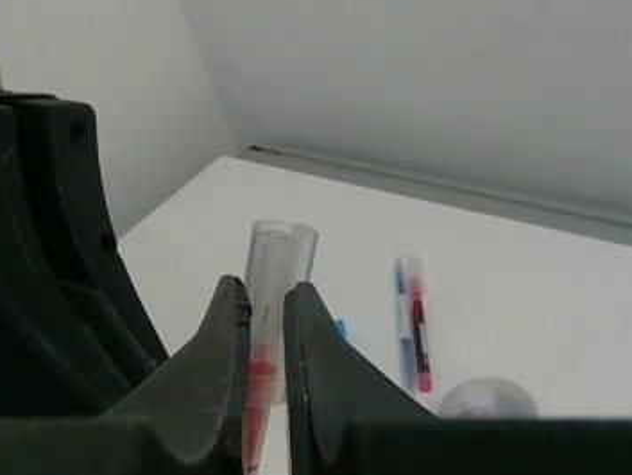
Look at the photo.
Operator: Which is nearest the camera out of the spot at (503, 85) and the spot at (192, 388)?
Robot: spot at (192, 388)
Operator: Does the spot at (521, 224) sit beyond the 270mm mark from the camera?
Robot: yep
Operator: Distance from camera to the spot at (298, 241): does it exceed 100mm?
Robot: yep
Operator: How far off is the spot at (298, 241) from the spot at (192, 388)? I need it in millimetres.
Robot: 62
